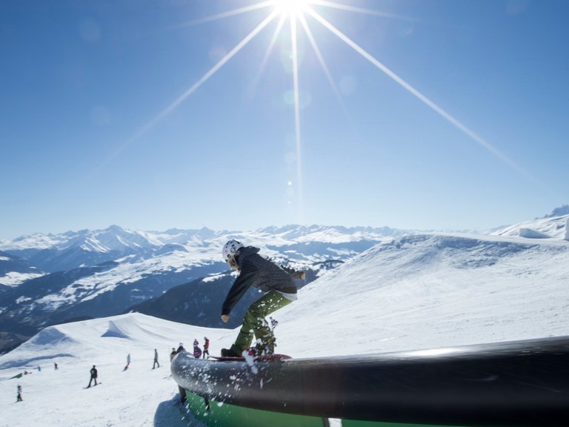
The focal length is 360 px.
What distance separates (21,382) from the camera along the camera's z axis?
4128 cm

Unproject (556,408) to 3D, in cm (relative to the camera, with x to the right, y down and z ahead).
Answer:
(87, 63, 121)

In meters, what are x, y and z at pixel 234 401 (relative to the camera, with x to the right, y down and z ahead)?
(-0.41, 1.51, 2.88)

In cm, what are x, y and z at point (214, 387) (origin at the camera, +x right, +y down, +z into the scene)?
(-67, 164, 338)

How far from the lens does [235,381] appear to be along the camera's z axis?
9.49 feet

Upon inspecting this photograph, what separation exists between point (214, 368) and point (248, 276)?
178 centimetres

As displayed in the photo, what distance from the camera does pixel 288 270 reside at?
603 cm

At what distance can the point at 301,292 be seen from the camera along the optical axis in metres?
75.6

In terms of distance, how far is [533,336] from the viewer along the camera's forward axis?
1339cm

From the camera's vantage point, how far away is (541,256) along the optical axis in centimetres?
5436

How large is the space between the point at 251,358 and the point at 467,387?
241 centimetres

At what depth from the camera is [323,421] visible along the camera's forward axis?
2.62 meters

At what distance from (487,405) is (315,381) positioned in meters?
0.88

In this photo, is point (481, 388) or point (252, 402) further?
point (252, 402)

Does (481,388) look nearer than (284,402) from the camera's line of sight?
Yes

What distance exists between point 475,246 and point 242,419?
73.3 metres

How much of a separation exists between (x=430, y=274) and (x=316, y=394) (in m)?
60.8

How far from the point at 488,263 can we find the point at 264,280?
199 ft

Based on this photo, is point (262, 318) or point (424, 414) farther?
point (262, 318)

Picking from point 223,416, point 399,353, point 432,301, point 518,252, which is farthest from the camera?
point 518,252

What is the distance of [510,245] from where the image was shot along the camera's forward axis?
62.7 metres

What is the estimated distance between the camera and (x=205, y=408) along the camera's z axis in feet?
14.3

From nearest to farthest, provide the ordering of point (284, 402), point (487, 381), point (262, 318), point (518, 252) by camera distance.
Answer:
point (487, 381), point (284, 402), point (262, 318), point (518, 252)
